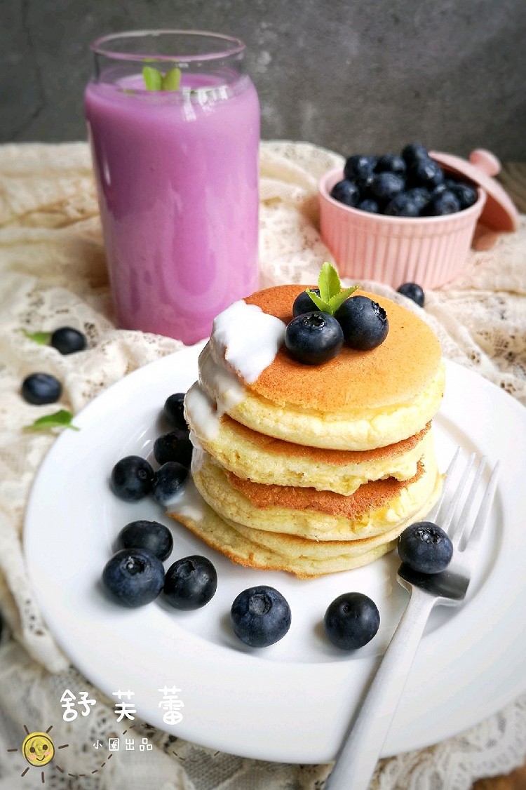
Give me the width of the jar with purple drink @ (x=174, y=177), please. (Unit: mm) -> 72 millimeters wide.
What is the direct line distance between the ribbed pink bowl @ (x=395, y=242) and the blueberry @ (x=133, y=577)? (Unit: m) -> I get 0.242 meters.
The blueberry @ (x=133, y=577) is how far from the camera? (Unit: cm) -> Its depth is about 30.7 centimeters.
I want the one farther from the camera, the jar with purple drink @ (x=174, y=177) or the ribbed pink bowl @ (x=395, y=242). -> It would be the ribbed pink bowl.
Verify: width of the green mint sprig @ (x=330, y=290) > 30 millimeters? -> No.
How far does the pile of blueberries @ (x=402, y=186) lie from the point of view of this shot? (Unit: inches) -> It's roughly 18.8 inches from the lens.
